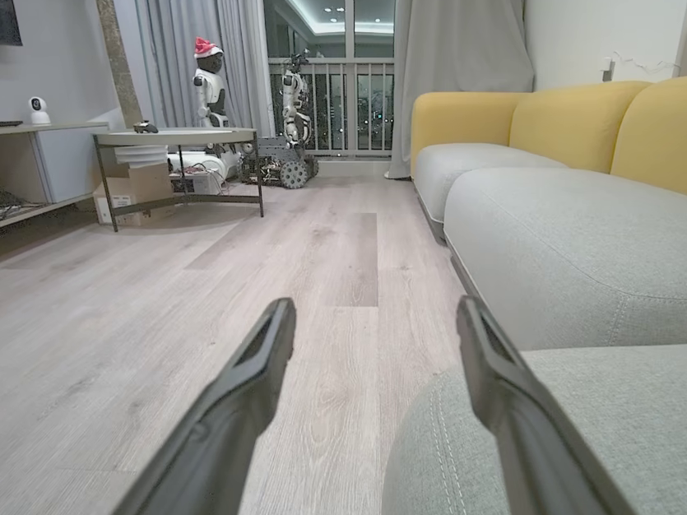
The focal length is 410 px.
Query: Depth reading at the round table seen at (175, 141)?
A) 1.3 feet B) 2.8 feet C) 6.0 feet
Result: C
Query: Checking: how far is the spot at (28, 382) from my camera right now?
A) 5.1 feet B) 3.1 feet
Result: B
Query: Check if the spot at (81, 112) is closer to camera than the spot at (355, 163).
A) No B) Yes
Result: B
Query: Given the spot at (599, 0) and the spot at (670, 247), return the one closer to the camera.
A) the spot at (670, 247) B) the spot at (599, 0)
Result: A
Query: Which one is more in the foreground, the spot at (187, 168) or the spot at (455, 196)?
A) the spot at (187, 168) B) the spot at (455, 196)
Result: B
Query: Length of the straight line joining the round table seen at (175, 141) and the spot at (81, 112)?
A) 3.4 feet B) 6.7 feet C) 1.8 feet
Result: A
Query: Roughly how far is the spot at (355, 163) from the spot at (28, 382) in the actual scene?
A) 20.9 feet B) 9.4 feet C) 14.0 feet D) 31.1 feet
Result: B
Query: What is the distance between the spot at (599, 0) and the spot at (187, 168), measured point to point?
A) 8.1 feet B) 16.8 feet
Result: A
